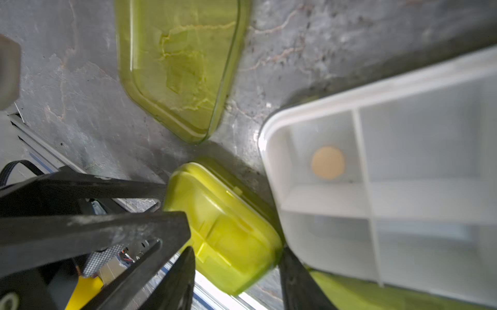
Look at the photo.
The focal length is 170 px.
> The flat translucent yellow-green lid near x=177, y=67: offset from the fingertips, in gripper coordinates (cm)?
left by 3.4 centimeters; up by 8.6 centimeters; forward by 4.1 centimeters
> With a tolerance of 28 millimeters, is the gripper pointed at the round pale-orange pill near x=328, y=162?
no
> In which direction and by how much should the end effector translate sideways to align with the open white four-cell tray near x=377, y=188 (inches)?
right by 2.0 inches
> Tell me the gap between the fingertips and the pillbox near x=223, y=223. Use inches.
0.8 inches
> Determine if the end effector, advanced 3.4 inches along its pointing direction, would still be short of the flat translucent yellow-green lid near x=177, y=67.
no
